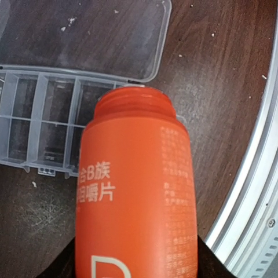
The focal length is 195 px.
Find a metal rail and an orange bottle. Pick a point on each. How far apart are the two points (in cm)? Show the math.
Metal rail: pixel (268, 173), depth ≈ 16.6 cm
Orange bottle: pixel (135, 191), depth ≈ 6.0 cm
Difference across the image ≈ 13.8 cm
Depth difference = 16.6 − 6.0 = 10.6 cm
Distance = √(difference across the image² + depth difference²) = √(13.8² + 10.6²) = 17.4 cm
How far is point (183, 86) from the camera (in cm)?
14.5
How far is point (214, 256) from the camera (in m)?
0.06
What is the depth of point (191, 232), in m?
0.06
